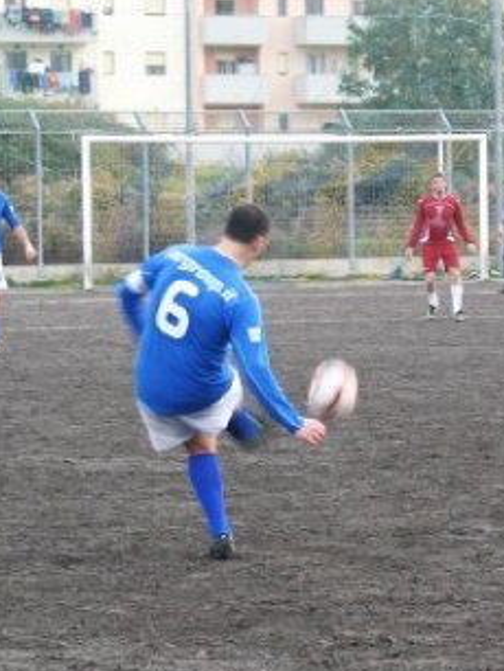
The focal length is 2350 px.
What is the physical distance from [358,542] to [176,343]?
1442 millimetres

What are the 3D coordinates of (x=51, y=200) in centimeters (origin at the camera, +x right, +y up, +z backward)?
(-394, 264, -4623)

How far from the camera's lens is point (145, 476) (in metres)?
14.1

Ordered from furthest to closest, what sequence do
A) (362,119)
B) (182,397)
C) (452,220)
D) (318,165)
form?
(362,119) > (318,165) > (452,220) > (182,397)

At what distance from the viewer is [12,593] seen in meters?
9.90

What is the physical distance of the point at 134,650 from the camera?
856 centimetres

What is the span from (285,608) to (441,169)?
126 ft

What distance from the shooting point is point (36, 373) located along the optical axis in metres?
22.2

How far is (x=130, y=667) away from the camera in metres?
8.20

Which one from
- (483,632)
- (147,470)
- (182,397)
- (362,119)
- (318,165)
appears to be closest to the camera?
(483,632)

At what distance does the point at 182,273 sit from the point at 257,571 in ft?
4.53

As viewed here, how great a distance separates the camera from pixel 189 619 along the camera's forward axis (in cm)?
921

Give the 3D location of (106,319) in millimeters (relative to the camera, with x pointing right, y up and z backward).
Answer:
(-2011, 226, -32426)

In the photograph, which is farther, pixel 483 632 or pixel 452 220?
pixel 452 220

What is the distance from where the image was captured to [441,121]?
4852 centimetres

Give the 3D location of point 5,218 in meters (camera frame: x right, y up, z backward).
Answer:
(-2.65, 1.26, -25.32)

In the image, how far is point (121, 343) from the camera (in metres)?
26.8

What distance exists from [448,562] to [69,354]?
14.6 meters

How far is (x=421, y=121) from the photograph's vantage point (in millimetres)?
60432

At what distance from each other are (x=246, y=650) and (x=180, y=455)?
21.6ft

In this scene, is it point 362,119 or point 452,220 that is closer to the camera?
point 452,220

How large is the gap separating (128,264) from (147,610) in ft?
119
